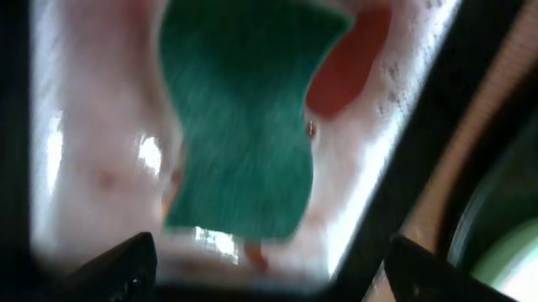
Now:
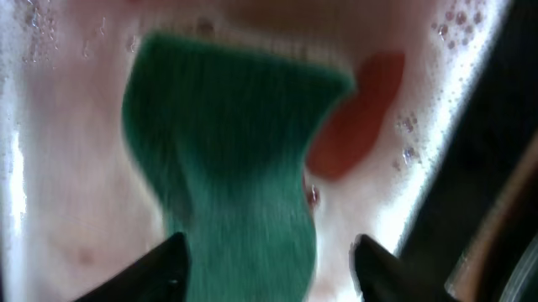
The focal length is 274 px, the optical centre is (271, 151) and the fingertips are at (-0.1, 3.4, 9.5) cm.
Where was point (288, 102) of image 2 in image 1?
[298, 39]
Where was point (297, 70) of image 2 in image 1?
[309, 8]
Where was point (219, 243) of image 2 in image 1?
[234, 159]
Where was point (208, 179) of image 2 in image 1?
[229, 100]
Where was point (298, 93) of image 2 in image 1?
[307, 32]
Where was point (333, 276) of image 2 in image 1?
[323, 208]
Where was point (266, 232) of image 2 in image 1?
[272, 155]
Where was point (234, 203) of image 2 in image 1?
[248, 125]
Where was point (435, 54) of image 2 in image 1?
[415, 12]
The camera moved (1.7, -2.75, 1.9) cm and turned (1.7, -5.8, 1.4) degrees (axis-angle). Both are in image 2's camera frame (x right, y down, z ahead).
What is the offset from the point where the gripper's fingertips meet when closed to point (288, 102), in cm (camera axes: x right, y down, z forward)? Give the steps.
Same point in image 1: (298, 39)
Lens distortion: small
Corrected for the turn = (298, 39) rotated by (-1.7, 5.8, -1.4) degrees = (323, 46)
Shift in y = 46 − 102 = -56 px
Pixels from centre = 46 − 151 = -105 px
Depth = (focal length × move down − pixels from centre × move ahead) ÷ shift = (274 × (-2.75) − (-105) × 1.9) ÷ (-56) = (-753.5 − (-199.5)) ÷ (-56) = -554 ÷ (-56) = 9.9 cm
Right of the camera = (x − centre x) × depth ÷ focal length = (288 − 271) × 9.9 ÷ 274 = 0.6 cm
Down from the camera = (y − centre y) × depth ÷ focal length = (102 − 151) × 9.9 ÷ 274 = -1.8 cm
Offset = (right, down, depth) − fingertips = (0.6, -1.8, 9.9) − (-0.1, 3.4, 9.5) = (0.7, -5.2, 0.4) cm
Between the fingers? no
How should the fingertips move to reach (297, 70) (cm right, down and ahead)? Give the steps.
Same point in image 1: (309, 8)
Lens distortion: small
Corrected for the turn = (309, 8) rotated by (-1.7, 5.8, -1.4) degrees = (334, 14)
Shift in y = 14 − 70 = -56 px
Pixels from centre = 14 − 151 = -137 px
Depth = (focal length × move down − pixels from centre × move ahead) ÷ shift = (274 × (-2.75) − (-137) × 1.9) ÷ (-56) = (-753.5 − (-260.3)) ÷ (-56) = -493.2 ÷ (-56) = 8.8 cm
Right of the camera = (x − centre x) × depth ÷ focal length = (297 − 271) × 8.8 ÷ 274 = 0.8 cm
Down from the camera = (y − centre y) × depth ÷ focal length = (70 − 151) × 8.8 ÷ 274 = -2.6 cm
Offset = (right, down, depth) − fingertips = (0.8, -2.6, 8.8) − (-0.1, 3.4, 9.5) = (0.9, -6.0, -0.7) cm
Between the fingers? no
